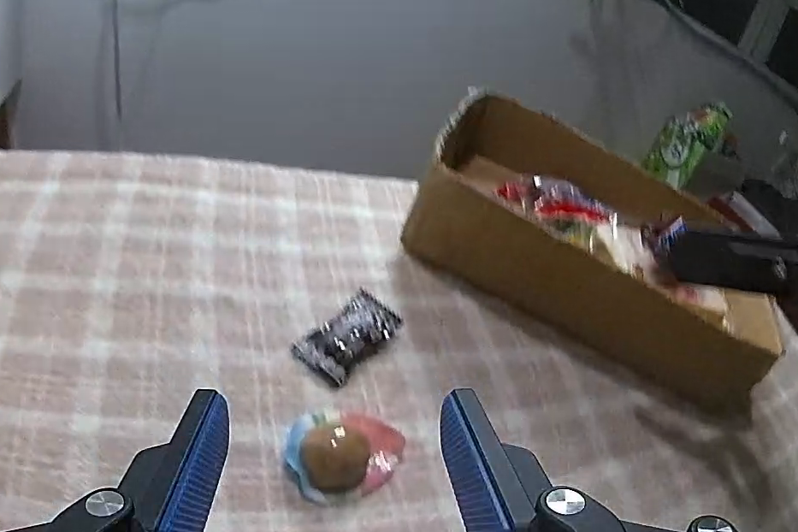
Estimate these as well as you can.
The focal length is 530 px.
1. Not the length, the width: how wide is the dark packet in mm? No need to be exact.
Approx. 26 mm
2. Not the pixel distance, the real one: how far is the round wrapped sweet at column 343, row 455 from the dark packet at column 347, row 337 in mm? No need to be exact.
Approx. 66 mm
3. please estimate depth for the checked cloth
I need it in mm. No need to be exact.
Approx. 214 mm
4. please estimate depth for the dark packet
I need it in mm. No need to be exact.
Approx. 243 mm
